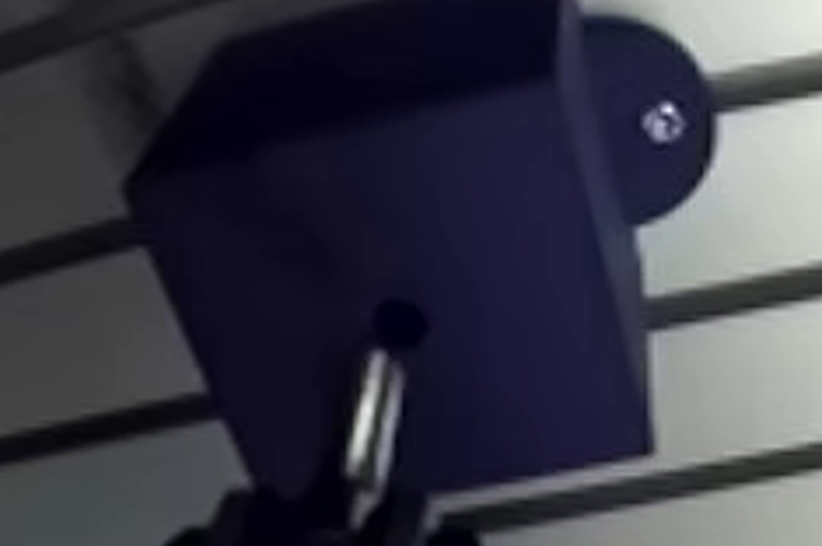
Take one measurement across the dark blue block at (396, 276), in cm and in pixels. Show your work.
Real size ≈ 9.5 cm
Opposite edges: (331, 16), (449, 488)
Size in pixels = sqrt((449 - 331)^2 + (488 - 16)^2) = 487 px
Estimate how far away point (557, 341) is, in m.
0.23
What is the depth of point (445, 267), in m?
0.22
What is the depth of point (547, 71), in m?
0.20
